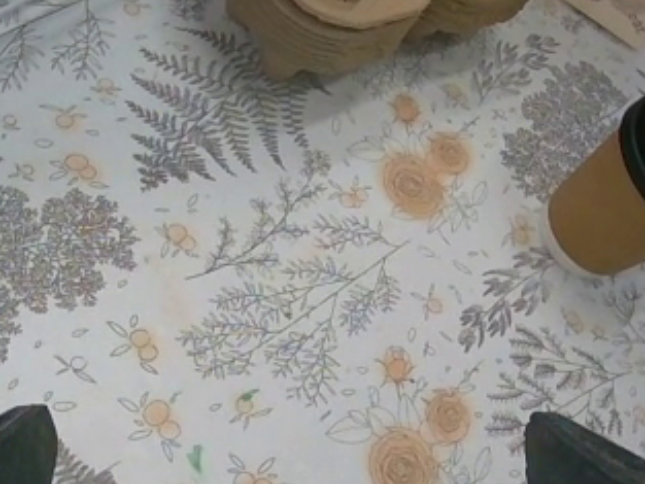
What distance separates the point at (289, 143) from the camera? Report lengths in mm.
approx. 465 millimetres

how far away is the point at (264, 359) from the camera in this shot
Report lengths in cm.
approx. 39.7 centimetres

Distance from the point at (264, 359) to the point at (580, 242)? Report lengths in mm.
approx. 215 millimetres

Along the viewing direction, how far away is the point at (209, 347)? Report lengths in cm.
approx. 38.7 centimetres

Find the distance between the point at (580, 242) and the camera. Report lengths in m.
approx. 0.493 metres

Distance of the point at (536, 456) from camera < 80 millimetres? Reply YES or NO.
NO

